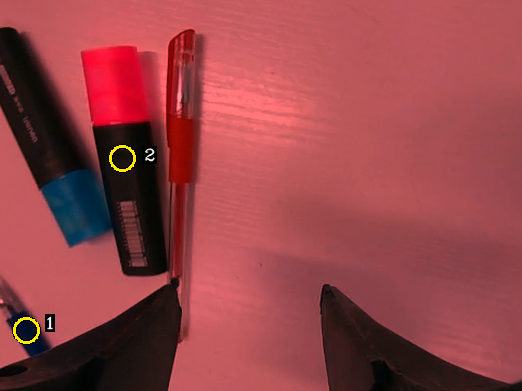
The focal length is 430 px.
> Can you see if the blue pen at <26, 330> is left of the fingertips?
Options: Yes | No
Yes
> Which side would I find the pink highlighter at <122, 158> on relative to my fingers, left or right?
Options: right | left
left
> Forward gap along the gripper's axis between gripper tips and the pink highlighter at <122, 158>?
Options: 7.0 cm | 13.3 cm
7.0 cm
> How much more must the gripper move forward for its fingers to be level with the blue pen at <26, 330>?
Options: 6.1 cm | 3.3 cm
3.3 cm
